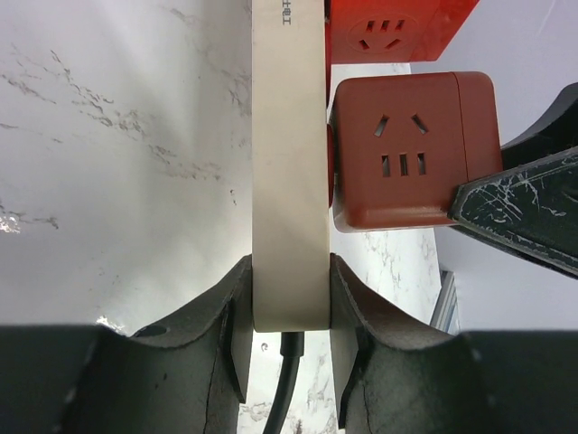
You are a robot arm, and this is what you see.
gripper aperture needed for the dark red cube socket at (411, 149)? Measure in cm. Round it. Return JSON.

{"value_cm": 6}

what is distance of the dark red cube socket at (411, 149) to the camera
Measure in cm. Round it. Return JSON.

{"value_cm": 13}

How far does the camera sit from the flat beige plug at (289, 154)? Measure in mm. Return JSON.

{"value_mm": 128}

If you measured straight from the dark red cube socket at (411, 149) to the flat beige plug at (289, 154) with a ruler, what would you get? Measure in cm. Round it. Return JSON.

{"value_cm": 4}

